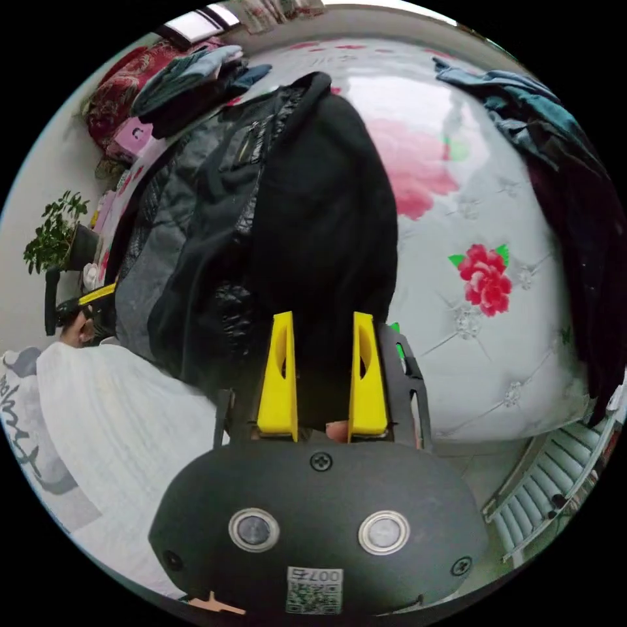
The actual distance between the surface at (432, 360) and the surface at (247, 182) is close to 0.38 m.
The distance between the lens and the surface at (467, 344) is 0.18 m.
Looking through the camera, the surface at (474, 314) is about 0.18 m away.
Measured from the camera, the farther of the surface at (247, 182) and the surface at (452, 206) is the surface at (247, 182).
